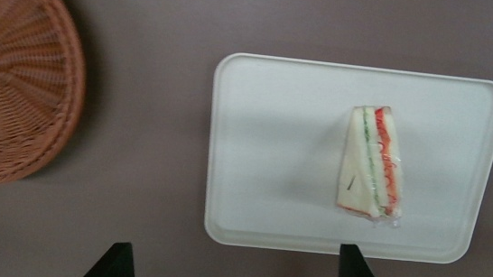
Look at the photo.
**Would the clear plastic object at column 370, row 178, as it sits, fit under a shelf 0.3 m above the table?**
yes

